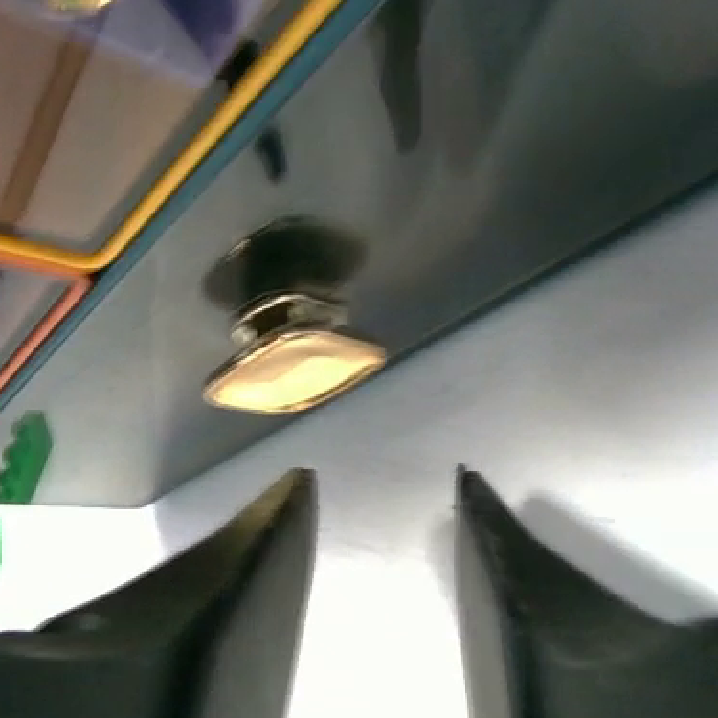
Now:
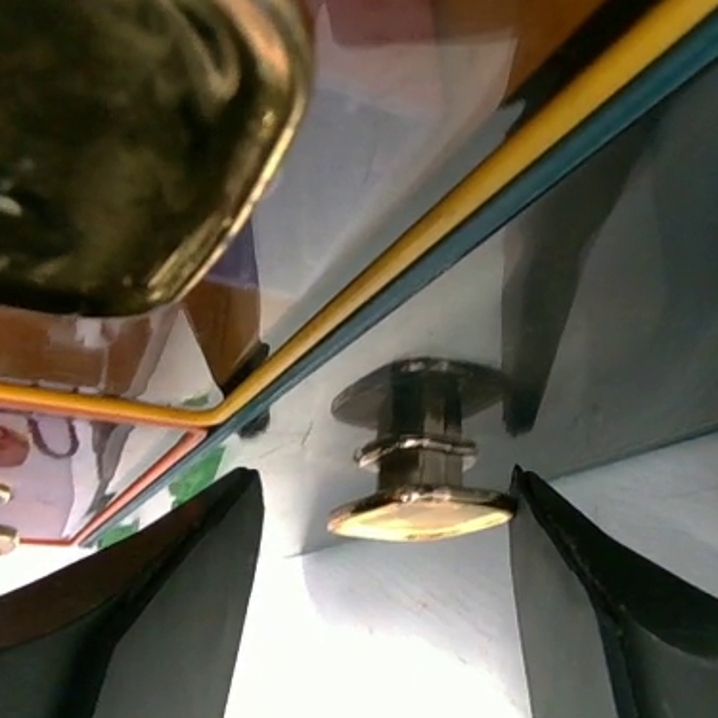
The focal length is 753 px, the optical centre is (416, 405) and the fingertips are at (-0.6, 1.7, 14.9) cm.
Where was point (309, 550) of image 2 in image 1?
[162, 492]
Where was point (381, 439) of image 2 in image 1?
[254, 300]
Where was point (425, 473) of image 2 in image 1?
[301, 317]
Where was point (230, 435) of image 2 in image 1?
[110, 291]
